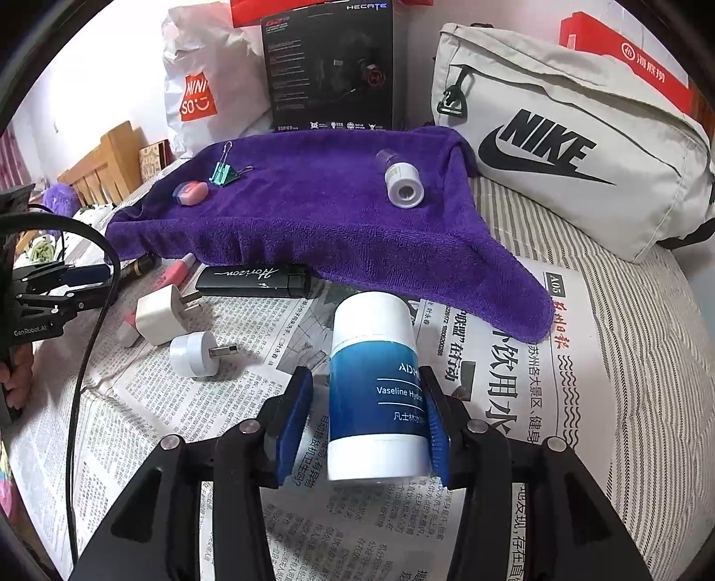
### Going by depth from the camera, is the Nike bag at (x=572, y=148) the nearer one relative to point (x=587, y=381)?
no

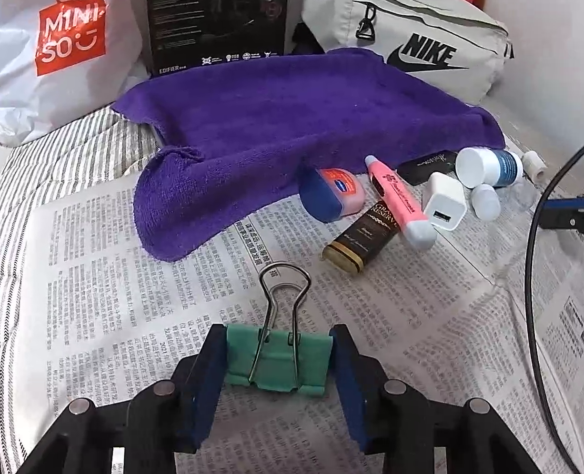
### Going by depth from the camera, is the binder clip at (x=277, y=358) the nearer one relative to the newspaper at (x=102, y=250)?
yes

